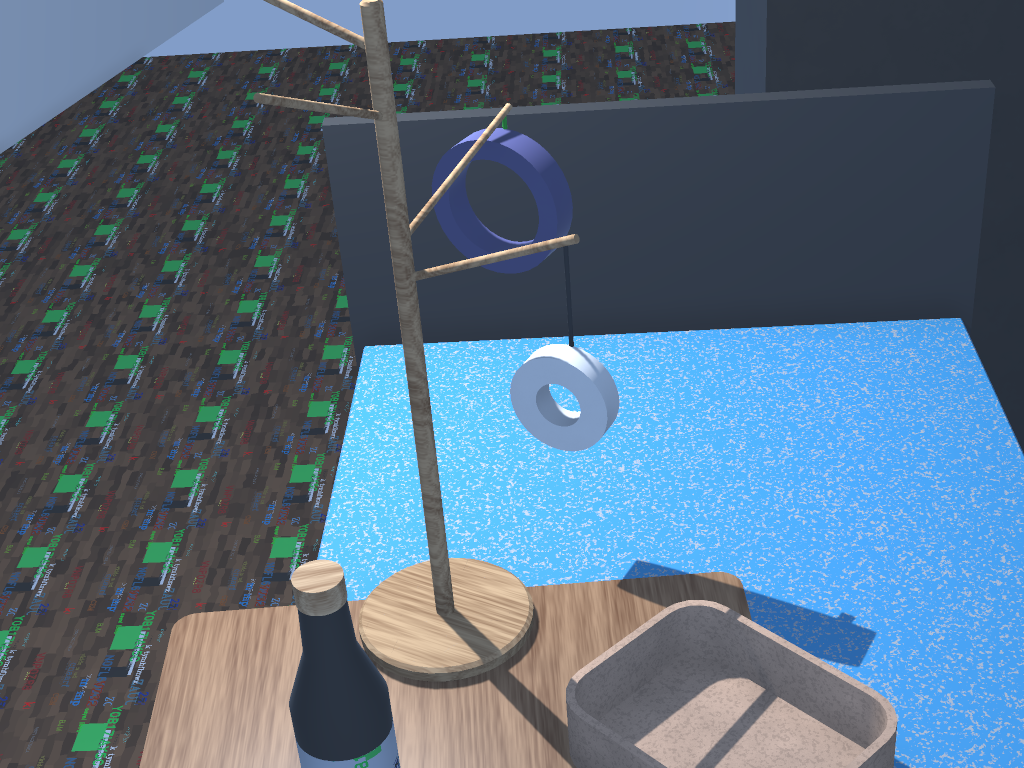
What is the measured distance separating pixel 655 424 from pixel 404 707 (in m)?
0.41

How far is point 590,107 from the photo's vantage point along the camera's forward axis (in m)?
1.42

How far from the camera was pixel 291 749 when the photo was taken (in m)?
1.07

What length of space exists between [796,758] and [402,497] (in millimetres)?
441

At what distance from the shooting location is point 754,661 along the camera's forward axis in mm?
1078

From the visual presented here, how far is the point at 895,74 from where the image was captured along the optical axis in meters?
2.08

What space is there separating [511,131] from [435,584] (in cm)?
34.3

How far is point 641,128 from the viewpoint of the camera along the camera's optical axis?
1419 millimetres

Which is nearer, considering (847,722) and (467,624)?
(847,722)

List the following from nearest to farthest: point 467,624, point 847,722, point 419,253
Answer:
point 847,722
point 467,624
point 419,253

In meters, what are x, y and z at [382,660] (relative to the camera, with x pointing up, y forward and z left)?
(-0.206, 1.126, 0.096)

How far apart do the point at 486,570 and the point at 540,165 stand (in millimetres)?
332

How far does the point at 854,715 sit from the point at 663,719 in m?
0.13

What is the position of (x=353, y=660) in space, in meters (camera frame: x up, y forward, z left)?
(-0.161, 0.884, 0.093)

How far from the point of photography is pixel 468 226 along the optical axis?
113.9cm

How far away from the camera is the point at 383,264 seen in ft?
4.93

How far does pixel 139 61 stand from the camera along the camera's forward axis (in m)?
5.28

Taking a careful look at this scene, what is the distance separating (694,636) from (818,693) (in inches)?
4.14

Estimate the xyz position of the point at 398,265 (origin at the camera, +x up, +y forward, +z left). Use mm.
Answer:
(78, 1002, 75)

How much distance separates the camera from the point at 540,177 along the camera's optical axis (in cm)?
107.2

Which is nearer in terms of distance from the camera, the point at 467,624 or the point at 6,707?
the point at 467,624

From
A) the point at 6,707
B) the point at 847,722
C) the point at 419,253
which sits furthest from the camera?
the point at 6,707

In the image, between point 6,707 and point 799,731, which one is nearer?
point 799,731
